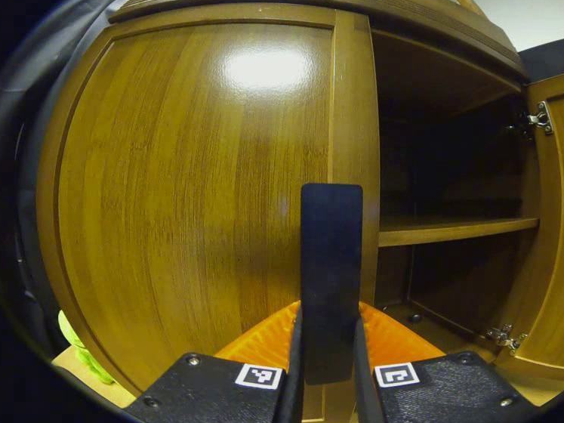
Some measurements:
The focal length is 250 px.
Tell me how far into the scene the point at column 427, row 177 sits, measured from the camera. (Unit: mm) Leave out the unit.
463
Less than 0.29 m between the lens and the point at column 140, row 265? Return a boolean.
True
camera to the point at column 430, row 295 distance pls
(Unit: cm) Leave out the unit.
45.5
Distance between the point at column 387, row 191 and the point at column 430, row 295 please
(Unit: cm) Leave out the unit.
30.9
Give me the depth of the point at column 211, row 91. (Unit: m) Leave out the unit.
0.136
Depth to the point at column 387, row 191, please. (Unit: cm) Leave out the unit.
53.3
